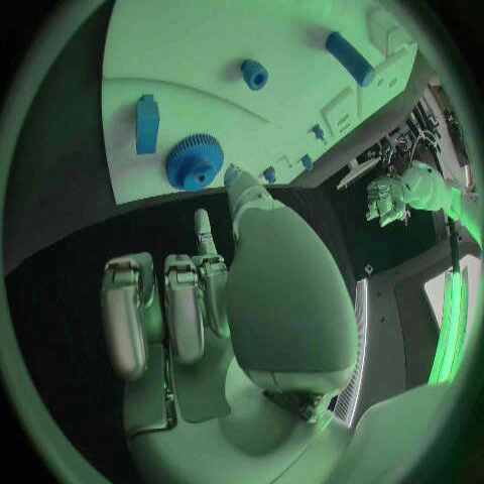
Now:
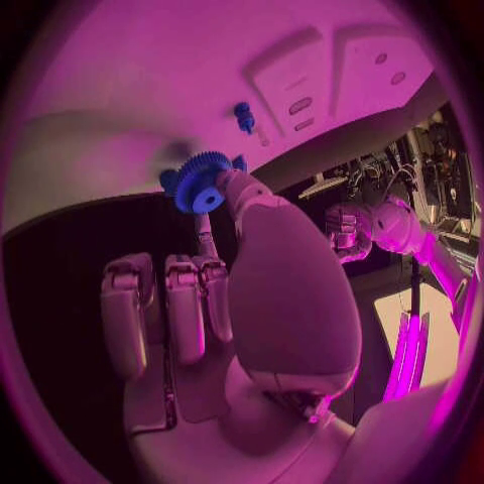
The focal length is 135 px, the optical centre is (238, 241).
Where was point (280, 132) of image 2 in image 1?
[330, 135]
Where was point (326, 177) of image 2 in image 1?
[360, 162]
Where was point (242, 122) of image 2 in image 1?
[318, 135]
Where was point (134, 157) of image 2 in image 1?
[261, 155]
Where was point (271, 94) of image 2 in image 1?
[331, 118]
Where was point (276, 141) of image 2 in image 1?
[327, 141]
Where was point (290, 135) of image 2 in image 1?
[336, 136]
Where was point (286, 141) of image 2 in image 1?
[333, 139]
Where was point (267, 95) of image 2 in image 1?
[329, 119]
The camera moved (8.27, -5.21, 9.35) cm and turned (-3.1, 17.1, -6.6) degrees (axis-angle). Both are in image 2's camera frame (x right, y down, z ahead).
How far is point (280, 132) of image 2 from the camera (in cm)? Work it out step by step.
In image 1: (330, 135)
Lens distortion: too large to triangulate
Depth by eye ≈ 14.7 cm
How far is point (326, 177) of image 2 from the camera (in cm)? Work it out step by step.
In image 1: (360, 162)
Lens distortion: too large to triangulate
Depth by eye ≈ 124.5 cm
